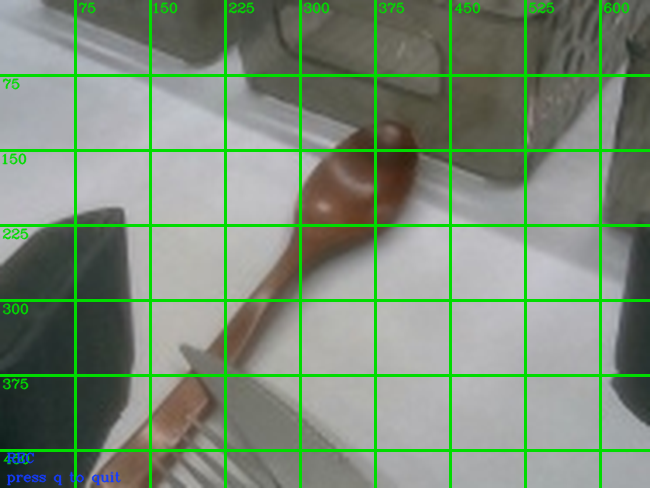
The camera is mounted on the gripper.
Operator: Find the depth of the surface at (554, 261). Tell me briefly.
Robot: 0.277 m, roughly.
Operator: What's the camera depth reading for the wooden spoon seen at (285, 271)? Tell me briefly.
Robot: Close to 0.273 m.
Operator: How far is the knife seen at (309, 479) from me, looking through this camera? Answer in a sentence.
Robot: The camera is 0.217 m from the knife seen at (309, 479).
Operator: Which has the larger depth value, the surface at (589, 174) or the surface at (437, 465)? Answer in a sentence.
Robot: I'd go with the surface at (589, 174).
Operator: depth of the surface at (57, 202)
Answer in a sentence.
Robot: I'd say 0.328 m.
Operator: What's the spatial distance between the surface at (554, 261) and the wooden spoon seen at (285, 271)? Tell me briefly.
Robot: Straight line: 0.098 m.
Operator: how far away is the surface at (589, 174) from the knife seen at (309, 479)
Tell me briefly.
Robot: Close to 0.171 m.
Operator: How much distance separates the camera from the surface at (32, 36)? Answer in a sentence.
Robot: That's 0.436 m.
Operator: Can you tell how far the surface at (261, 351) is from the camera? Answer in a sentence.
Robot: It's roughly 0.262 m from the lens.
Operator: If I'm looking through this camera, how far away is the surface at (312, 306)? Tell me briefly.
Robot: 0.274 m, roughly.
